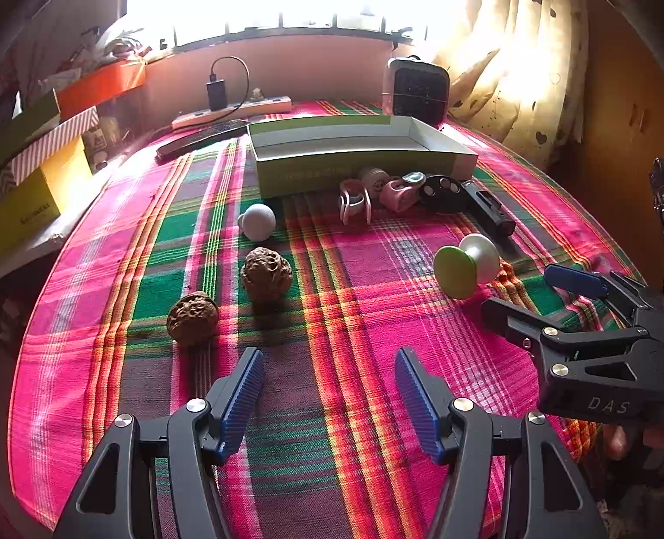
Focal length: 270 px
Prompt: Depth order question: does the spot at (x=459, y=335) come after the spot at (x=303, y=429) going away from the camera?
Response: yep

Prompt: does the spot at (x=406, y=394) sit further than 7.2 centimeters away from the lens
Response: yep

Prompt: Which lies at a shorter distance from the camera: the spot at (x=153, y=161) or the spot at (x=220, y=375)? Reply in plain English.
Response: In the depth comparison of the spot at (x=153, y=161) and the spot at (x=220, y=375), the closer one is the spot at (x=220, y=375).

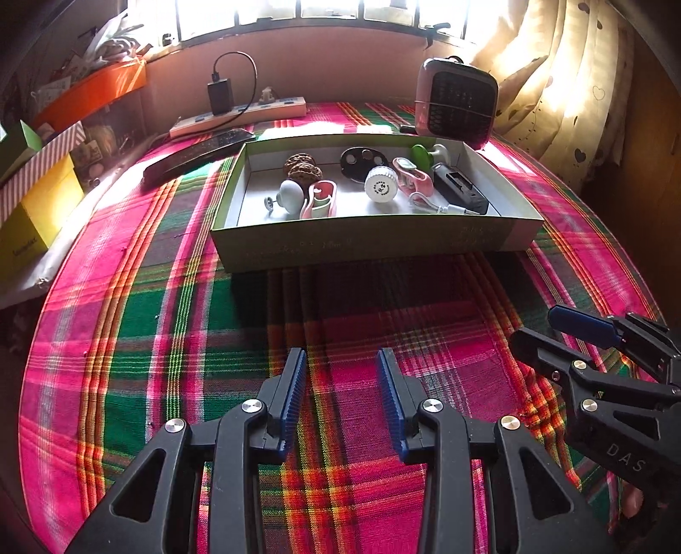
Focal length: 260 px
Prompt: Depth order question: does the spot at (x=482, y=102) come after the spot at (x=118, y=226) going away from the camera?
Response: yep

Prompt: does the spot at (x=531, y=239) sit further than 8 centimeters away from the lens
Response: yep

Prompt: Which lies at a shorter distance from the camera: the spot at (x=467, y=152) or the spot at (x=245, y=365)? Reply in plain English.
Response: In the depth comparison of the spot at (x=467, y=152) and the spot at (x=245, y=365), the closer one is the spot at (x=245, y=365).

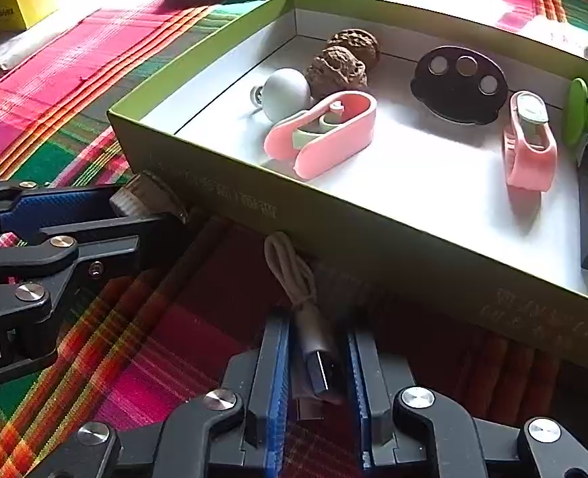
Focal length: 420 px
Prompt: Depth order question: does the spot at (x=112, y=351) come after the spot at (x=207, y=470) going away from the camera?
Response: yep

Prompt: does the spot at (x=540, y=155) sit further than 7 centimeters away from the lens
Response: yep

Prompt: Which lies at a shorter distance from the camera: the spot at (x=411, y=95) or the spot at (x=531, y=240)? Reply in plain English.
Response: In the depth comparison of the spot at (x=411, y=95) and the spot at (x=531, y=240), the closer one is the spot at (x=531, y=240).

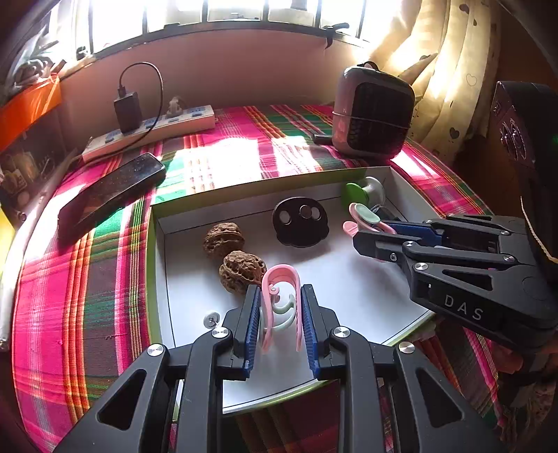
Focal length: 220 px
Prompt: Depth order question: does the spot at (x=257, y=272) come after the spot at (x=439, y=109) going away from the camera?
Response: nope

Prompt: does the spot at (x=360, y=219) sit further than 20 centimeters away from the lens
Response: nope

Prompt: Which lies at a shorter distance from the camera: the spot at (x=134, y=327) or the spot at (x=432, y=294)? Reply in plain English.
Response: In the depth comparison of the spot at (x=134, y=327) and the spot at (x=432, y=294), the closer one is the spot at (x=432, y=294).

